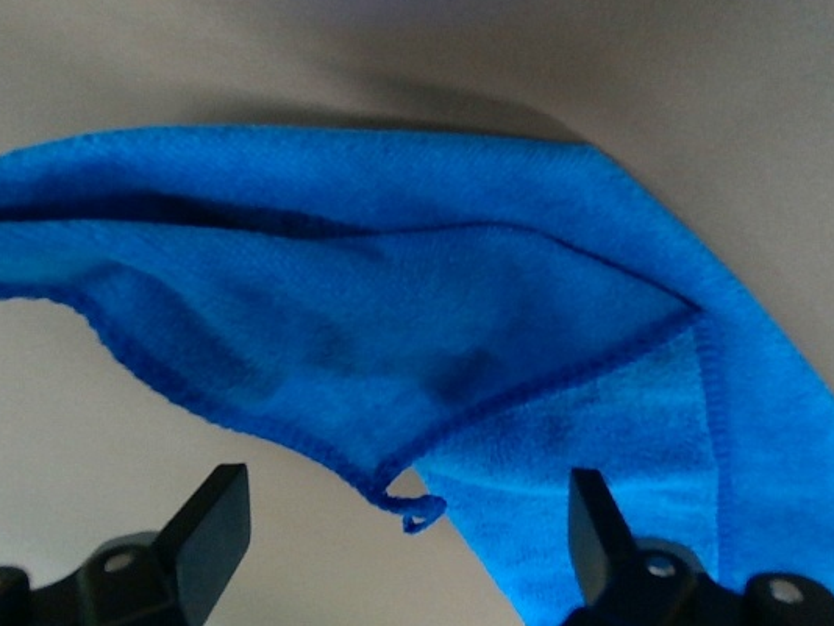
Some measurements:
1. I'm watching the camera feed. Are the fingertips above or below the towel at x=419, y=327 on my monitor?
Below
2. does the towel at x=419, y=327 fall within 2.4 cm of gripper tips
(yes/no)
No
